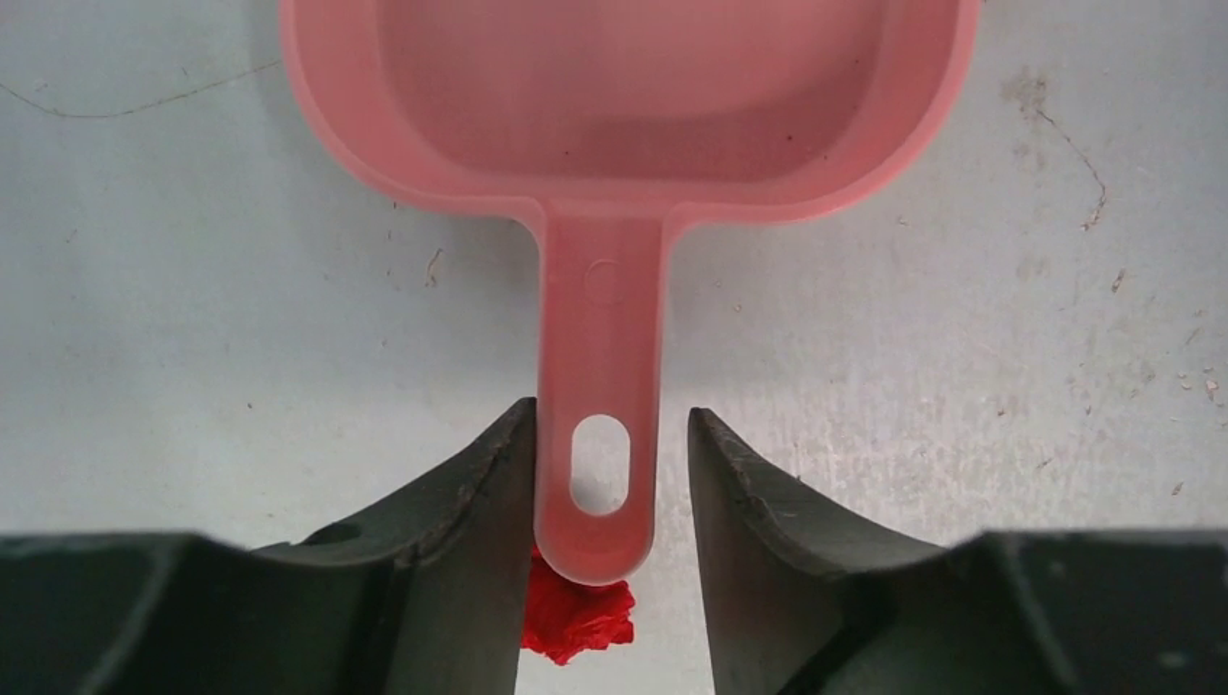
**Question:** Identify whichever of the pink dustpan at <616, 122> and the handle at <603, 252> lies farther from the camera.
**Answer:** pink dustpan

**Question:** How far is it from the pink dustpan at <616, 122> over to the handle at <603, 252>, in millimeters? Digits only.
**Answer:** 45

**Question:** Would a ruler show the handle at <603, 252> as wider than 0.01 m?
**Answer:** Yes.

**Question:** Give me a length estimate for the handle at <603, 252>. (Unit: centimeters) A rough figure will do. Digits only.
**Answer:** 8

